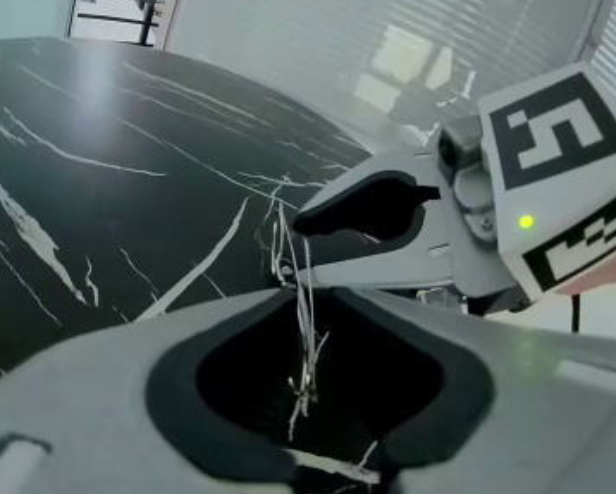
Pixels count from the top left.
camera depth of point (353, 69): 19.9in
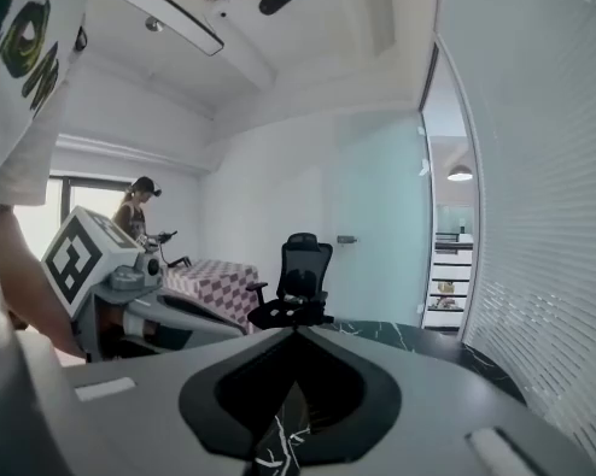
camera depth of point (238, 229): 94.4in
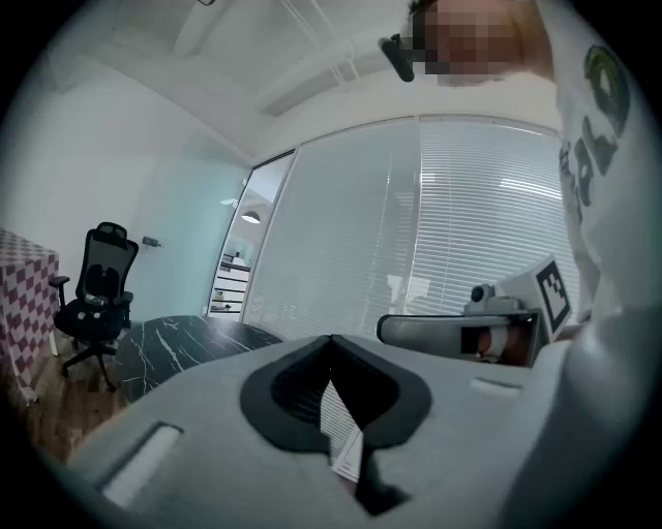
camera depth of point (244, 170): 70.6in
